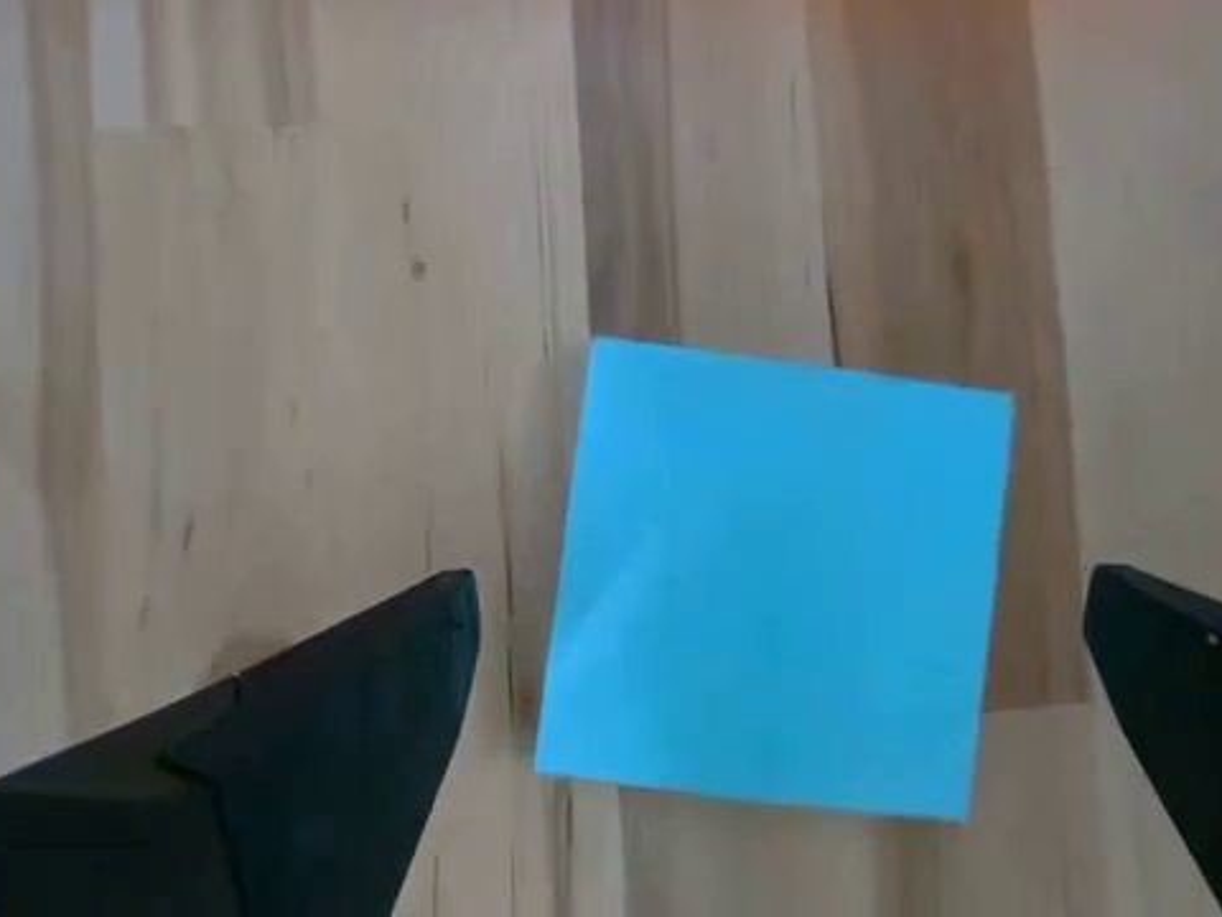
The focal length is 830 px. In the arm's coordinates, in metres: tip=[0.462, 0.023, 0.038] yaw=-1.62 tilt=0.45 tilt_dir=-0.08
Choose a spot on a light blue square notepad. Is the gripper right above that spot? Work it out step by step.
Light blue square notepad: at (777, 599)
Going straight down, the gripper lands at: (773, 588)
Error right in the picture ≈ 0.000 m
Error up in the picture ≈ -0.002 m
Picture right, in the arm's axes = (cos(yaw), sin(yaw)) = (cos(-1.62), sin(-1.62)) = (-0.049, -0.999)
Picture up, in the arm's axes = (-sin(yaw), cos(yaw)) = (0.999, -0.049)
Move = error right · picture right + error up · picture up = 0.000 · (-0.049, -0.999) + (-0.002) · (0.999, -0.049) = (-0.002, 0.000) m
Target = tip + move = (0.462, 0.023) + (-0.002, 0.000) = (0.460, 0.023) m
Length of the move = √((-0.002)² + 0.000²) = 0.002 m
Lined up (within 0.02 m)? 0.002 < 0.02, so yes
